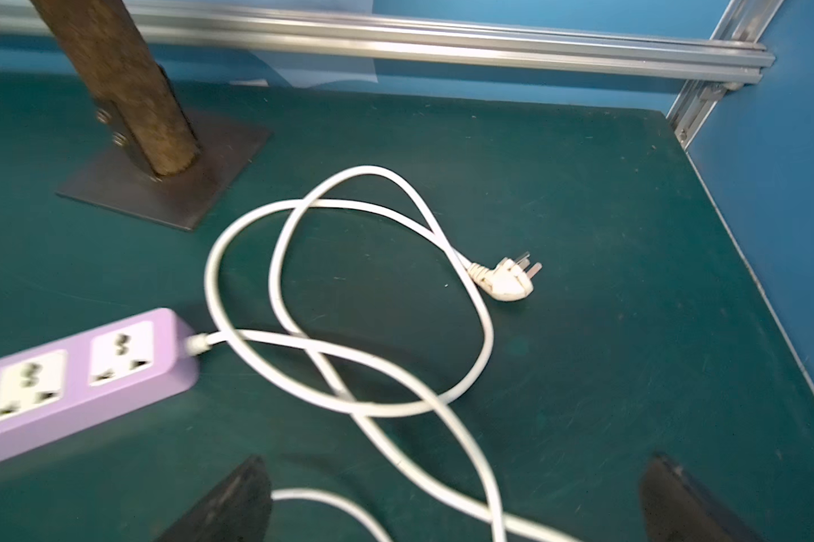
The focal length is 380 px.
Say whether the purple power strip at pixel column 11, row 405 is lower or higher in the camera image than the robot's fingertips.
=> higher
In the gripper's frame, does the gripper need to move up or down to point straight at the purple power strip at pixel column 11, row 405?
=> down
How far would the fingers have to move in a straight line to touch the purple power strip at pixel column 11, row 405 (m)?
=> 0.309 metres
